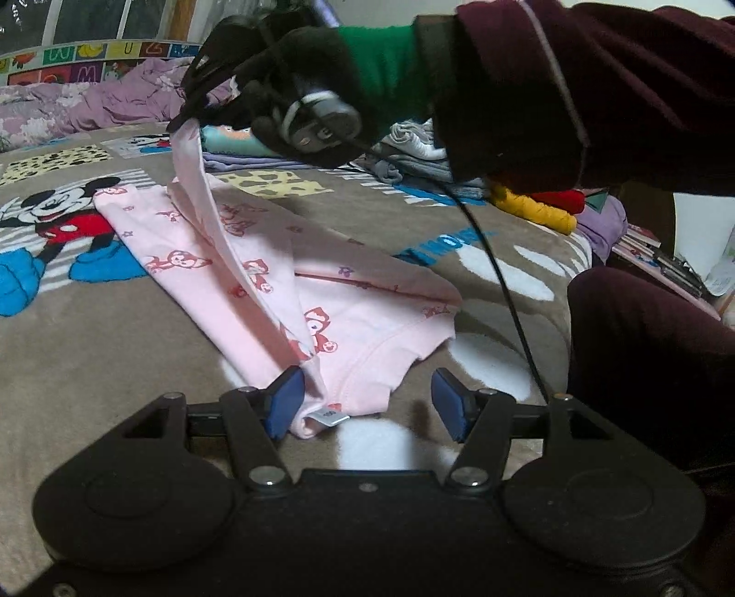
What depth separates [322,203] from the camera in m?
0.41

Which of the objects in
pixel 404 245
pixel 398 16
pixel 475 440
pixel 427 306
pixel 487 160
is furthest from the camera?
pixel 398 16

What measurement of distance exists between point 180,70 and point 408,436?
1683 millimetres

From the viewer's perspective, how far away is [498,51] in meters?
0.12

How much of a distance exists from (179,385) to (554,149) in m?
0.21

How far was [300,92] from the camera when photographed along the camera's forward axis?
0.17 m

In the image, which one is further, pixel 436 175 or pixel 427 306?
pixel 436 175

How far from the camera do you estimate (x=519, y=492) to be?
0.168 feet

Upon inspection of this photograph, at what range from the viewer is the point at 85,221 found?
244 mm

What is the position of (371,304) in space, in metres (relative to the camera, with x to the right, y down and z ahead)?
(0.001, 0.006, 0.226)

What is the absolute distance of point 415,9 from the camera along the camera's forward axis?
3.943 feet

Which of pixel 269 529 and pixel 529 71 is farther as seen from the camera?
pixel 529 71

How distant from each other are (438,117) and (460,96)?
0.056 ft

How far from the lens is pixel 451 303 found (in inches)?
9.68

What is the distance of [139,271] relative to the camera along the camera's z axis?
0.652 feet

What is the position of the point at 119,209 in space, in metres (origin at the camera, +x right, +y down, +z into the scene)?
(-0.255, -0.088, 0.274)

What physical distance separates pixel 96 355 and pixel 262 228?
0.576 feet

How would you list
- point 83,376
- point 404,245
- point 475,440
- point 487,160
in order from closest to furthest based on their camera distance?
point 475,440 < point 83,376 < point 487,160 < point 404,245

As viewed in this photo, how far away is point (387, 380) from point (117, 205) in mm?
332

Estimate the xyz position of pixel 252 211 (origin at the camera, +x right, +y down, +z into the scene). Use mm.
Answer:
(-111, -80, 307)

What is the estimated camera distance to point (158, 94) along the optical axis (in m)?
1.06

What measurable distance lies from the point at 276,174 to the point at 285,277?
1.103ft

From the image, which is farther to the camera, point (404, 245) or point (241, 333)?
point (404, 245)
